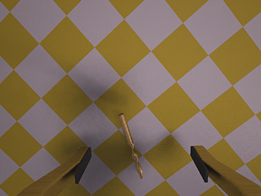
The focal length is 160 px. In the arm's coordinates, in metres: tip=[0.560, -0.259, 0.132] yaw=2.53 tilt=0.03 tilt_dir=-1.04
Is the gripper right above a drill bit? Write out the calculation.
Drill bit: pixel (130, 142)
Going straight down, the gripper lands at: (141, 126)
Gap right in the picture ≈ -0.012 m
Gap up in the picture ≈ -0.017 m
Picture right, in the arm's axes = (cos(yaw), sin(yaw)) = (cos(2.53), sin(2.53)) = (-0.819, 0.574)
Picture up, in the arm's axes = (-sin(yaw), cos(yaw)) = (-0.574, -0.819)
Move = gap right * picture right + gap up * picture up = -0.012 * (-0.819, 0.574) + (-0.017) * (-0.574, -0.819) = (0.020, 0.007) m
New position = tip + move = (0.560, -0.259) + (0.020, 0.007) = (0.580, -0.252) m
Distance to move = sqrt(0.020^2 + 0.007^2) = 0.021 m
Lined up (within 0.02 m)? 0.021 >= 0.02, so no
